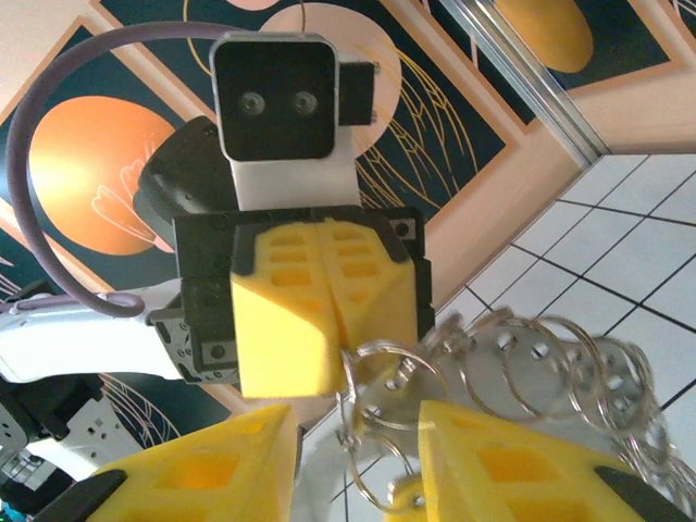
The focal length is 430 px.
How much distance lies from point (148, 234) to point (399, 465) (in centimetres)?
54.9

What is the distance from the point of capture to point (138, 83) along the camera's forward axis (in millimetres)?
678

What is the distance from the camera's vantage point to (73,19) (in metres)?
0.650

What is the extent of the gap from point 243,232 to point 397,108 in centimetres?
62.8

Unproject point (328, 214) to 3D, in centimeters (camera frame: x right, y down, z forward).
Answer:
(-0.7, -1.9, 15.8)

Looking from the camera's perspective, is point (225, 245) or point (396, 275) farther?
point (225, 245)

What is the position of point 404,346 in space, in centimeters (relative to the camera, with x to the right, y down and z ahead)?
(1.4, 2.0, 10.6)

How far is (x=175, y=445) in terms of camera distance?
7.1 centimetres

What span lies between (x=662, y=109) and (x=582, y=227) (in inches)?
6.68

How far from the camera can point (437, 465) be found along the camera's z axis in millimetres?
74

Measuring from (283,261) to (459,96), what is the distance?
675 mm

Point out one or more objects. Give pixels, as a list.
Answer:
- purple cable (20,169)
- small split rings (388,383)

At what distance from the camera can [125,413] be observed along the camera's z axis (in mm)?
818

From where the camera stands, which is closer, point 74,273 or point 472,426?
point 472,426

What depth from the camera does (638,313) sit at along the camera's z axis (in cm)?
40.4

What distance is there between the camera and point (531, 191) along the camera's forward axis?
745mm

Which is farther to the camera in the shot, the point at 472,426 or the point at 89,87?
the point at 89,87

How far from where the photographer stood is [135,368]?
1.002ft
